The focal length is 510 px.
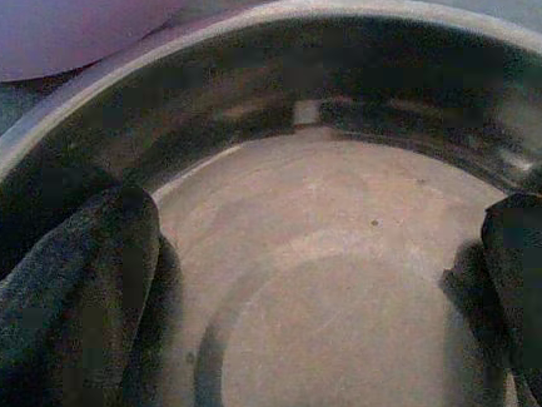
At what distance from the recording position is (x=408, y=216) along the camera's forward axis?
0.365 ft

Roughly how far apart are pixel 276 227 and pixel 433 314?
3.7 cm

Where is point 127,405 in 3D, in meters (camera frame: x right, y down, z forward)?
(-0.025, 0.035, 0.090)

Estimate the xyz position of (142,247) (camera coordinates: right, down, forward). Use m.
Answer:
(-0.022, 0.007, 0.086)

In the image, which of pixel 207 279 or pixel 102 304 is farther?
pixel 207 279

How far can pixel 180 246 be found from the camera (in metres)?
0.11

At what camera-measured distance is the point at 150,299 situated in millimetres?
102

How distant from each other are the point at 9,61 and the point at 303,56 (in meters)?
0.06

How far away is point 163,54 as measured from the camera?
0.10 meters

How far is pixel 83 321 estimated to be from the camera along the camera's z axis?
65 millimetres

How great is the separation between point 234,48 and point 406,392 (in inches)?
2.89

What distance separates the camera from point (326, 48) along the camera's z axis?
0.347 ft

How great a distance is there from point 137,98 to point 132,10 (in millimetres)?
22

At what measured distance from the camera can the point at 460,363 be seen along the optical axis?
0.309ft

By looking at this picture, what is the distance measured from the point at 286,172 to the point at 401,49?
0.04 meters

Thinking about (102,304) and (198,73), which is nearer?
(102,304)

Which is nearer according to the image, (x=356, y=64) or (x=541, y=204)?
(x=541, y=204)

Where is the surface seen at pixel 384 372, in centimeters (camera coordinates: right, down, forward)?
(2.1, 3.1, 9.3)

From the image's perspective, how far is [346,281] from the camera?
104 millimetres

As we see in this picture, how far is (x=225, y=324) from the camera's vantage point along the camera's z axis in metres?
0.10

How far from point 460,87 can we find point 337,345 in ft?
0.20
